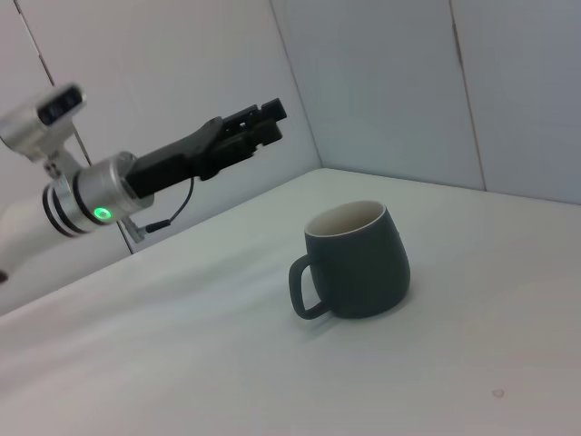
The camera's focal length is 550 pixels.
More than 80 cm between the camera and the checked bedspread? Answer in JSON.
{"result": null}

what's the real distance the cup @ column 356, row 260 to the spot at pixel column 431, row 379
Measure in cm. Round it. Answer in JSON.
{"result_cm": 12}

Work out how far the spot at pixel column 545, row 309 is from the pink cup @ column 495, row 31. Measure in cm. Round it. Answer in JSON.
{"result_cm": null}

